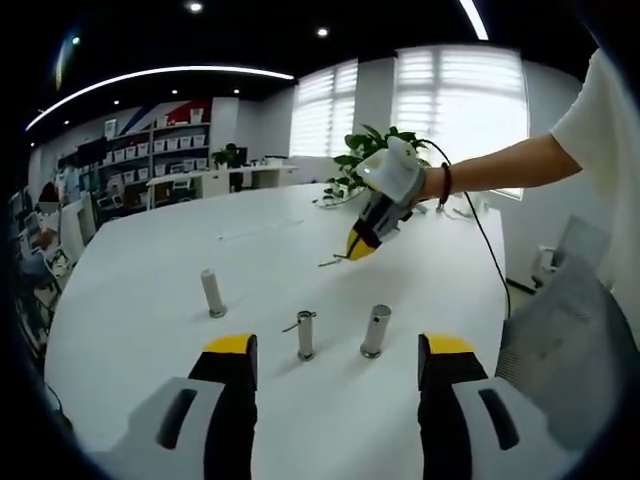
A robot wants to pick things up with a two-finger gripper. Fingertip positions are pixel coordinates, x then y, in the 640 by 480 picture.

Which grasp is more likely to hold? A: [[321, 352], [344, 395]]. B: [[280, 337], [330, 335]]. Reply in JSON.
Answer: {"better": "B", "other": "misses"}

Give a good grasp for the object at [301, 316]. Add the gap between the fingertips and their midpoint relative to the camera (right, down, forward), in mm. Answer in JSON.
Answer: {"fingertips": [[275, 342], [334, 330]], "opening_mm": 62, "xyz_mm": [-29, 92, 195]}

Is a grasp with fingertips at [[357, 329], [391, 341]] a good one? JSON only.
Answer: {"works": true}

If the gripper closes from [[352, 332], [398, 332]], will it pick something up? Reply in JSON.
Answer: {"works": true}

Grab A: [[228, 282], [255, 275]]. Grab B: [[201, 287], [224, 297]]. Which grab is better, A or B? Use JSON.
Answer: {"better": "B", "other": "misses"}

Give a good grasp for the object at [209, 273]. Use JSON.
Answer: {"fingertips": [[197, 296], [226, 289]]}

